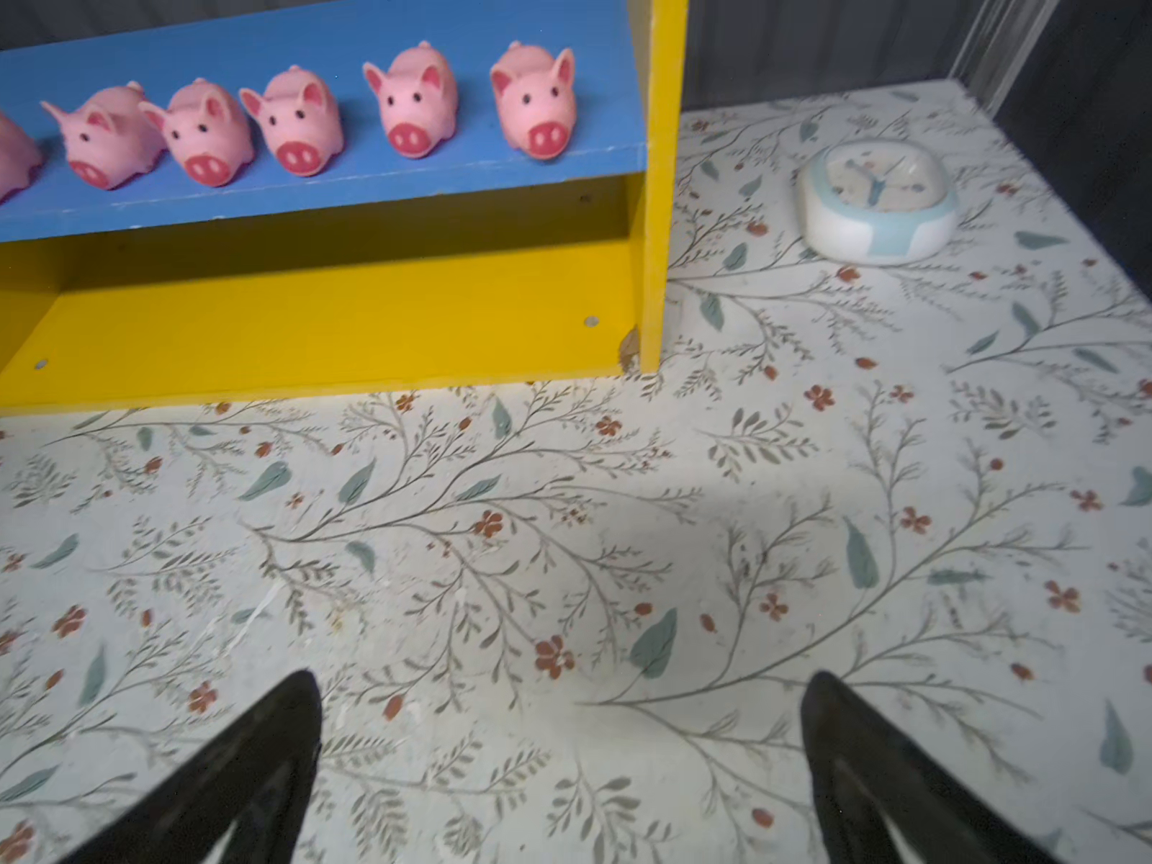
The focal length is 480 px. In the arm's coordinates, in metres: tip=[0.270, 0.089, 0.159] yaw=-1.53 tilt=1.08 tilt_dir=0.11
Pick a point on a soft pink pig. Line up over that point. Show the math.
Soft pink pig: pixel (416, 91)
Going straight down, the gripper lands at: (599, 744)
Offset right in the picture ≈ -0.054 m
Offset up in the picture ≈ 0.202 m
Picture right, in the arm's axes = (cos(yaw), sin(yaw)) = (cos(-1.53), sin(-1.53)) = (0.041, -0.999)
Picture up, in the arm's axes = (-sin(yaw), cos(yaw)) = (0.999, 0.041)
Move = offset right × picture right + offset up × picture up = -0.054 × (0.041, -0.999) + 0.202 × (0.999, 0.041) = (0.200, 0.062) m
Goal = tip + move = (0.270, 0.089) + (0.200, 0.062) = (0.470, 0.151) m
Length of the move = √(0.200² + 0.062²) = 0.209 m
Lined up before moving (within 0.02 m)? 0.209 ≥ 0.02, so no
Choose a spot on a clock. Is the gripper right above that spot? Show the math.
Clock: pixel (877, 193)
Going straight down, the gripper lands at: (599, 744)
Offset right in the picture ≈ 0.211 m
Offset up in the picture ≈ 0.299 m
Picture right, in the arm's axes = (cos(yaw), sin(yaw)) = (cos(-1.53), sin(-1.53)) = (0.041, -0.999)
Picture up, in the arm's axes = (-sin(yaw), cos(yaw)) = (0.999, 0.041)
Move = offset right × picture right + offset up × picture up = 0.211 × (0.041, -0.999) + 0.299 × (0.999, 0.041) = (0.307, -0.199) m
Goal = tip + move = (0.270, 0.089) + (0.307, -0.199) = (0.577, -0.110) m
Length of the move = √(0.307² + (-0.199)²) = 0.366 m
Lined up (within 0.02 m)? 0.366 ≥ 0.02, so no
